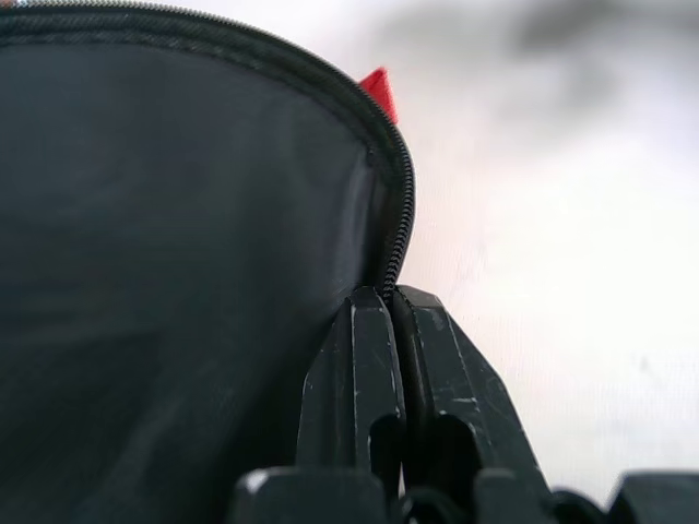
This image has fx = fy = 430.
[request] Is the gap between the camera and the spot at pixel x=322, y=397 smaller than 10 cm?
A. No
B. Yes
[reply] B
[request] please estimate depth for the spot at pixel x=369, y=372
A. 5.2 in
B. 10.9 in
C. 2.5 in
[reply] C
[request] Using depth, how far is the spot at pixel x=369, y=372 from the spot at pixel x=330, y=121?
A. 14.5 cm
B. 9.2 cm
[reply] B
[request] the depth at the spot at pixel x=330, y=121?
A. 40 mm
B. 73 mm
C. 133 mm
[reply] C
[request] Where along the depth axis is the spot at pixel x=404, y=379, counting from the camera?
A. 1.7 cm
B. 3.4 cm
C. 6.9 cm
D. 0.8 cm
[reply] C
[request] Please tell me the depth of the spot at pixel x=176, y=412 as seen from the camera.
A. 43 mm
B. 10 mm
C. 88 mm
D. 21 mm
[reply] C
